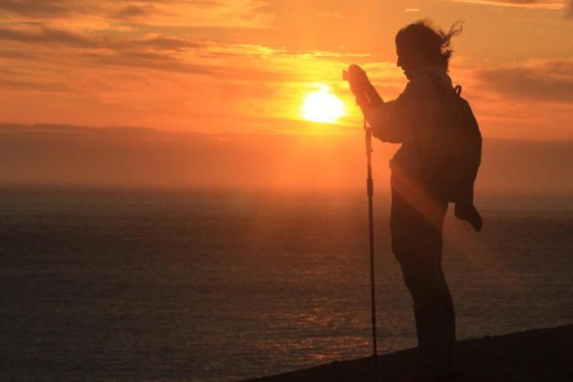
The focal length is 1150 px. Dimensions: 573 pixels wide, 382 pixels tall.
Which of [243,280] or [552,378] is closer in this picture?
[552,378]

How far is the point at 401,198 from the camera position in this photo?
8988 mm

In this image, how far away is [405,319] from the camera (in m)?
44.5

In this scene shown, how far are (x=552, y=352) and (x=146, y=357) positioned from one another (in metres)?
27.0

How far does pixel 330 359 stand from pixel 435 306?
2492cm

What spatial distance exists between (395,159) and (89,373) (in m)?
25.1

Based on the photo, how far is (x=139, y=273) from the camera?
246 feet

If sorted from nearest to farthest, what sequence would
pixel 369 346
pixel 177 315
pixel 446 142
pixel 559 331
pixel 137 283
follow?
pixel 446 142, pixel 559 331, pixel 369 346, pixel 177 315, pixel 137 283

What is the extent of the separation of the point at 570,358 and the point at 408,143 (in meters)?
2.32

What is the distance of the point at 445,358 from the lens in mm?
9200

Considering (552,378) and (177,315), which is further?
(177,315)

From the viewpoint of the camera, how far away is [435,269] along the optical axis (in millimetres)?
8939

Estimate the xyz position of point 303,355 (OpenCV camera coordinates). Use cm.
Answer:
(53, 503, 3515)

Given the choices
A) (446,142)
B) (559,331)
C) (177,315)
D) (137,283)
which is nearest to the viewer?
(446,142)

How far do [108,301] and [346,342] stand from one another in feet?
65.5

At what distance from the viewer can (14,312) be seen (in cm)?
5191

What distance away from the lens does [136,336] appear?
138 feet

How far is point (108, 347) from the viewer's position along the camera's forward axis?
38.5 m

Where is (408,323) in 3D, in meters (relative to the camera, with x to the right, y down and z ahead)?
(4.55, 4.96, 43.13)

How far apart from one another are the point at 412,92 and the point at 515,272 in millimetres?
70588

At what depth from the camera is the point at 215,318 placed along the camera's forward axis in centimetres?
4721

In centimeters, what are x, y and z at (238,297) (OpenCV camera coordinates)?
(-243, 532, 5772)

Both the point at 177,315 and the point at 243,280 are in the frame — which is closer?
the point at 177,315
